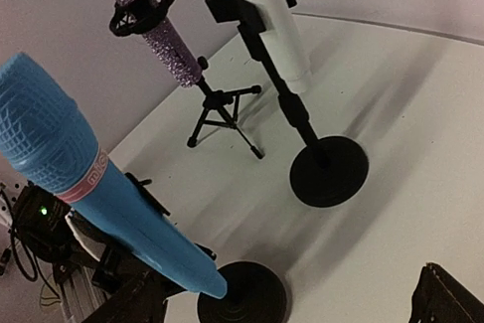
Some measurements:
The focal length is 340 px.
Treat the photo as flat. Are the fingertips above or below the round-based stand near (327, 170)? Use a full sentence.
In the photo, the fingertips are below the round-based stand near (327, 170).
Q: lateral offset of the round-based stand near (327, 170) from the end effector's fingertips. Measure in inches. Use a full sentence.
With respect to the gripper tips, the lateral displacement of the round-based stand near (327, 170) is 2.1 inches right.
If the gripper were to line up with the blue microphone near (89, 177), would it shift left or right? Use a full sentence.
To grasp the blue microphone near (89, 177), the jaws have to slide left.
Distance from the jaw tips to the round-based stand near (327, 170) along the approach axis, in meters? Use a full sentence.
Only counting the approach direction, the round-based stand near (327, 170) is forward of the fingertip plane by 0.311 meters.
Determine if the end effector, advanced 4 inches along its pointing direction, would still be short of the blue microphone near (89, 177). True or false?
False
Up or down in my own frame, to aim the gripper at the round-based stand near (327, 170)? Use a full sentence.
To aim directly at the round-based stand near (327, 170), the end effector must shift, in its own frame, down.
